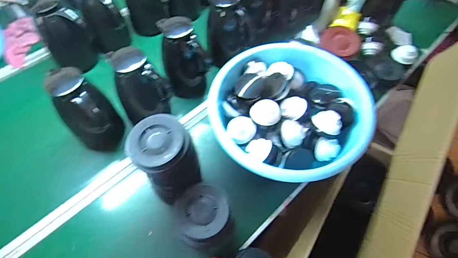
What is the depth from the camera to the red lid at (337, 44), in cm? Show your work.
Edges: (322, 32), (359, 49)
Physical size parallel to the image plane ≈ 13.2 cm
Apparent size = sqrt((359 - 322)^2 + (49 - 32)^2) = 41 px
Focal length ≈ 270 px
Distance = focal length * physical size / apparent size = 270 * 13.2 / 41 = 86.9 cm
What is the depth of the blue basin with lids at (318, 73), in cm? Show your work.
Edges: (208, 111), (376, 111)
Physical size parallel to the image plane ≈ 43.0 cm
Apparent size = 376 - 208 = 168 px
Distance = focal length * physical size / apparent size = 270 * 43.0 / 168 = 69.1 cm
